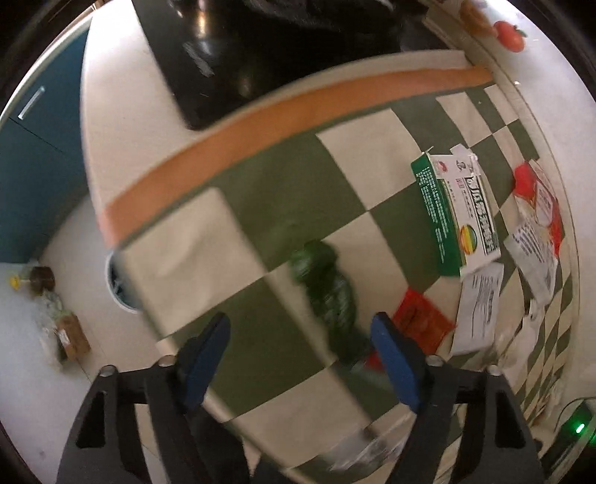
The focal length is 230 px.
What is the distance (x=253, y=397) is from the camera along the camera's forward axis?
0.127 metres

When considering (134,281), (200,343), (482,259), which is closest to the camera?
(200,343)

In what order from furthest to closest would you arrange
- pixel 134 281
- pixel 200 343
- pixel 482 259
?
1. pixel 482 259
2. pixel 134 281
3. pixel 200 343

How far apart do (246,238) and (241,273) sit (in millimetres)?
21

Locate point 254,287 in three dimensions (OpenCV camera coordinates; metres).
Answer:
(-0.026, 0.021, 0.131)

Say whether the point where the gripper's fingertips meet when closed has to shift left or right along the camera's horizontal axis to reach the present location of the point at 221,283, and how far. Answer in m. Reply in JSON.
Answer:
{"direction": "left", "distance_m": 0.046}

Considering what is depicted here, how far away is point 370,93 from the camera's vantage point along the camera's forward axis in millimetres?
149

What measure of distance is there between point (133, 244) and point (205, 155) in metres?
0.077

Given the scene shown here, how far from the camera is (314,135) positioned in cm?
14.0

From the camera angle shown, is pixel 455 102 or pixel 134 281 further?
pixel 455 102

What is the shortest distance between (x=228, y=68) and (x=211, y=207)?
0.412ft

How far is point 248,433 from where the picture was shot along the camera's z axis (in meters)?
0.124

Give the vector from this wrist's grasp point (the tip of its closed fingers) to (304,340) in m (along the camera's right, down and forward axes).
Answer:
(0.004, 0.019, 0.002)

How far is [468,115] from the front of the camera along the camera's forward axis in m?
0.167

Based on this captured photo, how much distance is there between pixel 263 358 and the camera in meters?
0.129

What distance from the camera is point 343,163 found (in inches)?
5.60

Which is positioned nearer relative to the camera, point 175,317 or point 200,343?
point 200,343

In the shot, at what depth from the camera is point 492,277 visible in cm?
14.7

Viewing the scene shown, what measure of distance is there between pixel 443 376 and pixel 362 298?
0.301ft

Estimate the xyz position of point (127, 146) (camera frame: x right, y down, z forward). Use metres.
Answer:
(-0.132, -0.082, 0.124)

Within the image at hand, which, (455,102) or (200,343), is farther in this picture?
(455,102)

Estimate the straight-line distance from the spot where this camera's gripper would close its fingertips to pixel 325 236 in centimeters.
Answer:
4.8

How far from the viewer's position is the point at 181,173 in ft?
0.418

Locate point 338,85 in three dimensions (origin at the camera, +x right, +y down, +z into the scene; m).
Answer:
(0.033, -0.136, 0.145)

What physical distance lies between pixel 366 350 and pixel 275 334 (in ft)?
0.193

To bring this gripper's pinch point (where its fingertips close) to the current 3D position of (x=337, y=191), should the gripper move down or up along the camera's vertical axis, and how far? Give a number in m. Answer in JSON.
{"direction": "up", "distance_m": 0.074}

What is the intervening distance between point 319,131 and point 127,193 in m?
0.143
